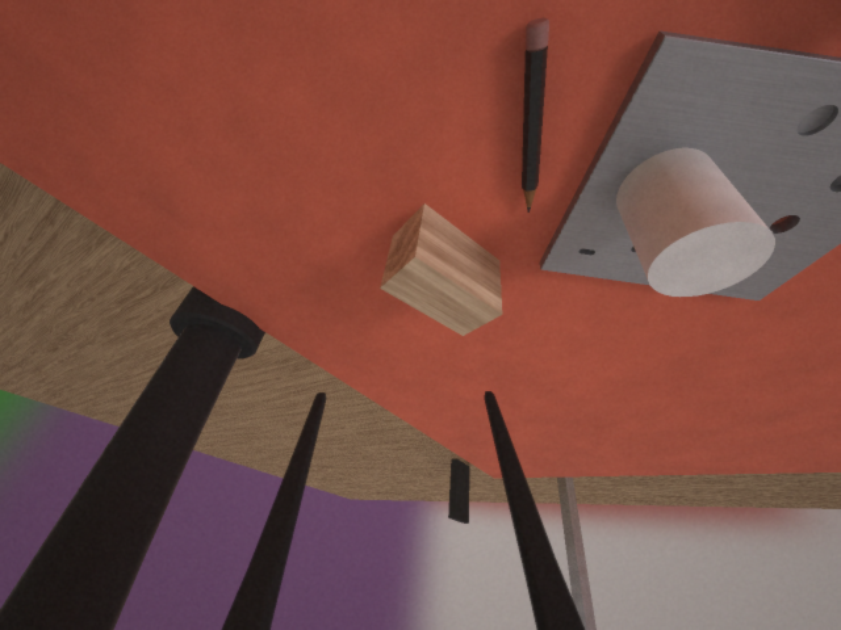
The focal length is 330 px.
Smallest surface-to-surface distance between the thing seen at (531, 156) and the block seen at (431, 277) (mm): 43
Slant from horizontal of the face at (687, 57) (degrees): 0
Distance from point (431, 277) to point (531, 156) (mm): 87
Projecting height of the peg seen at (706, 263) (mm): 62
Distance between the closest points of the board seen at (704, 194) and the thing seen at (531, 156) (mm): 24
